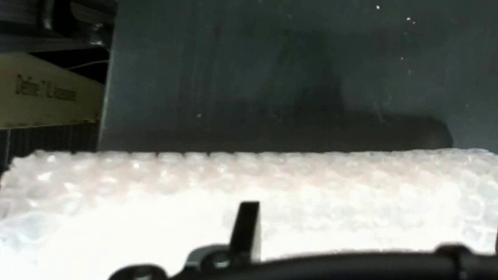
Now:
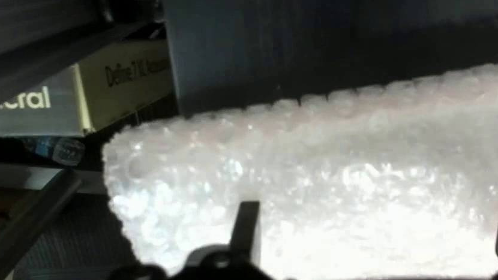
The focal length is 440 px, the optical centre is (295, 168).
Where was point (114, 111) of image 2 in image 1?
[13, 118]
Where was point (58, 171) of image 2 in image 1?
out of view
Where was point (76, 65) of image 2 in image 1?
out of view
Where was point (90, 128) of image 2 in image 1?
out of view
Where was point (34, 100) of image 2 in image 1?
out of view
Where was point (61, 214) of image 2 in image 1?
out of view
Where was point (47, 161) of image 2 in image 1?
out of view
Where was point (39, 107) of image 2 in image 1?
out of view
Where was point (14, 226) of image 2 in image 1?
out of view
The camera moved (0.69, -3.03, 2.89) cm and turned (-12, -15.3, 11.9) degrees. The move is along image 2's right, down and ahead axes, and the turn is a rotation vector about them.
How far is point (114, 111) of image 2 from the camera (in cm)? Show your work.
Same point in image 1: (13, 118)
Lens distortion: small
With the camera's turn undone = (13, 118) rotated by (12, 15.3, -11.9) degrees = (139, 77)
Disparity in y = 77 − 111 = -34 px
Pixels from centre = 77 − 168 = -91 px
Depth = (focal length × move down − pixels from centre × move ahead) ÷ disparity = (440 × (-3.03) − (-91) × 2.89) ÷ (-34) = (-1333.2 − (-262.99)) ÷ (-34) = -1070.21 ÷ (-34) = 31.5 cm
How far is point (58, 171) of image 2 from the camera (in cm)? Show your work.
Same point in image 1: out of view, so can't triangulate
Estimated depth ≈ 96.3 cm
